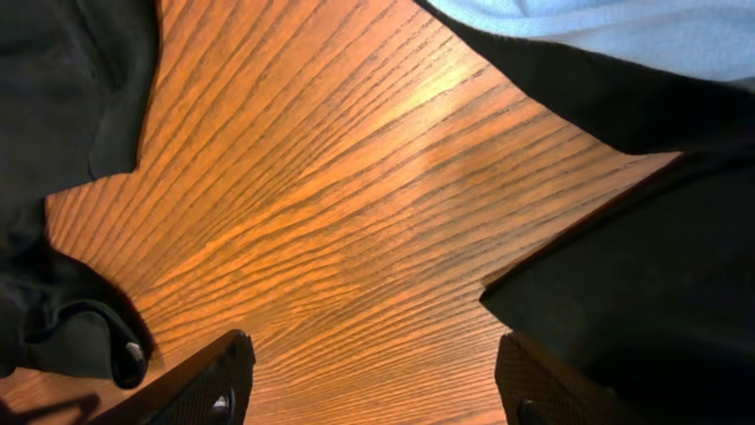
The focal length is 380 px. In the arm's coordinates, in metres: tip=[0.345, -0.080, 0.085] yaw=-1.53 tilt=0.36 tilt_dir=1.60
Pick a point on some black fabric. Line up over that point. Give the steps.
Black fabric: at (77, 43)
Where the gripper would land: (448, 206)
Gap right in the picture ≈ -0.222 m
Gap up in the picture ≈ 0.069 m
Picture right, in the arm's axes = (cos(yaw), sin(yaw)) = (cos(-1.53), sin(-1.53)) = (0.041, -0.999)
Picture up, in the arm's axes = (-sin(yaw), cos(yaw)) = (0.999, 0.041)
Move = gap right × picture right + gap up × picture up = -0.222 × (0.041, -0.999) + 0.069 × (0.999, 0.041) = (0.060, 0.225) m
New position = tip + move = (0.345, -0.080) + (0.060, 0.225) = (0.405, 0.145) m
Distance to move = √(0.060² + 0.225²) = 0.233 m
Lined up before the move (within 0.02 m)? 0.233 ≥ 0.02, so no
